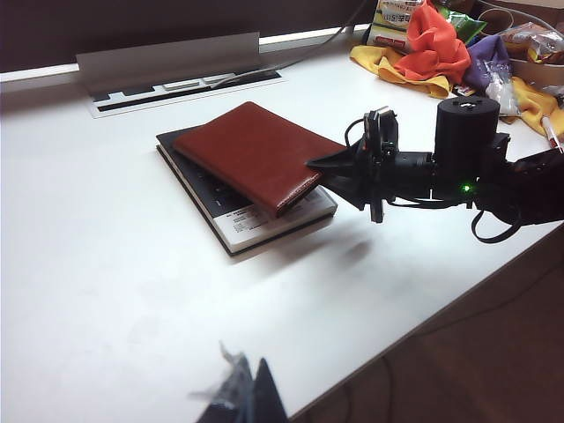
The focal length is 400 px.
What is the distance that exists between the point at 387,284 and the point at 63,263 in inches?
15.64

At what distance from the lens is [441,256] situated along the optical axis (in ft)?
1.877

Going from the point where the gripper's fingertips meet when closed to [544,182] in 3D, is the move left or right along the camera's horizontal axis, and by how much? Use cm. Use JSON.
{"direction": "right", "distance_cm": 25.1}

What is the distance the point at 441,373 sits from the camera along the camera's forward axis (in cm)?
126.6

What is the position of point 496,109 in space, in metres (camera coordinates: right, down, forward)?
(0.207, -0.103, 0.403)

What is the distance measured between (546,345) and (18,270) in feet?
5.150

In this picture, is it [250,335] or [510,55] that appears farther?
[510,55]

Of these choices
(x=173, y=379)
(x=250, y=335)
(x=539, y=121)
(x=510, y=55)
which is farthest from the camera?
(x=510, y=55)

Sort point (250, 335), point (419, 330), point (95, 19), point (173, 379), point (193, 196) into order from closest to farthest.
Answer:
point (173, 379) → point (250, 335) → point (419, 330) → point (193, 196) → point (95, 19)

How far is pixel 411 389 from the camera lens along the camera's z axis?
3.984ft

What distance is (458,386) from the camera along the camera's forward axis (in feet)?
4.079

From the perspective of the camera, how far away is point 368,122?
1.488 ft

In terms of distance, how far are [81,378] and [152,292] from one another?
0.361 ft

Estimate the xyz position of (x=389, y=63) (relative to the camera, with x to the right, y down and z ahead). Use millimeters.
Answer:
(237, -352, 950)

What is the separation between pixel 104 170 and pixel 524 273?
1618mm

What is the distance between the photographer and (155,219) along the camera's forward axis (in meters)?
0.536

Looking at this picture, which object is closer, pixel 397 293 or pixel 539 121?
pixel 397 293

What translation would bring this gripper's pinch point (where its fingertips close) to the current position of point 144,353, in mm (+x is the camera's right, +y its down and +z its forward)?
(-140, 107, 318)

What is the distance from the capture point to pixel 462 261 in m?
0.571

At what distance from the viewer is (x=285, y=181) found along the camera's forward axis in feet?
1.713

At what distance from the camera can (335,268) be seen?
52.7 centimetres

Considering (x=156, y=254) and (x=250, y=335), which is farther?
(x=156, y=254)

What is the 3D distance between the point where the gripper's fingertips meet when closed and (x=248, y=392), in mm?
338

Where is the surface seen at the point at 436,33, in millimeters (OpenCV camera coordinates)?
(332, -405, 907)

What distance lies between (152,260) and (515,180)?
414mm

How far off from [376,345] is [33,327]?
0.369 m

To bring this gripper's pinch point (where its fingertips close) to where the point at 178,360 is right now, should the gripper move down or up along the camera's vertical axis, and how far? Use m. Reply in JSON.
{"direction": "down", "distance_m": 0.115}
